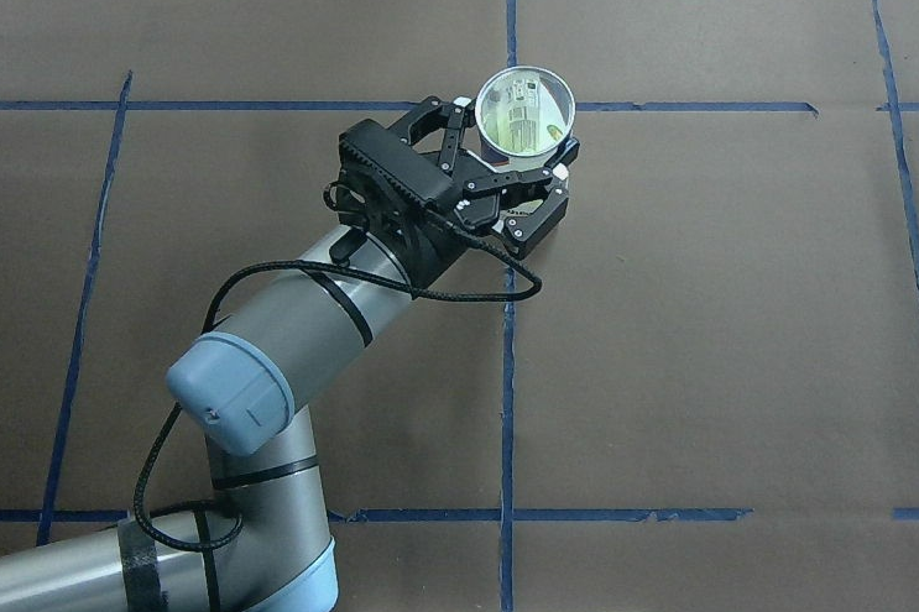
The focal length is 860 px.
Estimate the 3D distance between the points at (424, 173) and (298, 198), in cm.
36.5
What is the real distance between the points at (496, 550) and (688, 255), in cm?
32.3
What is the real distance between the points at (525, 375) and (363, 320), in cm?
26.9
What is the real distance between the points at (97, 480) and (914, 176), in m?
0.822
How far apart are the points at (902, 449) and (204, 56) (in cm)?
79.0
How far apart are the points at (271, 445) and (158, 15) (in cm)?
54.1
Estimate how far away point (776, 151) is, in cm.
88.5
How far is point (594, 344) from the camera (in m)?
0.808
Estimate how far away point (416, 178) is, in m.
0.530
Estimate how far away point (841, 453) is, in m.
0.777
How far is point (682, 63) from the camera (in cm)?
91.6
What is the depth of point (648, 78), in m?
0.907
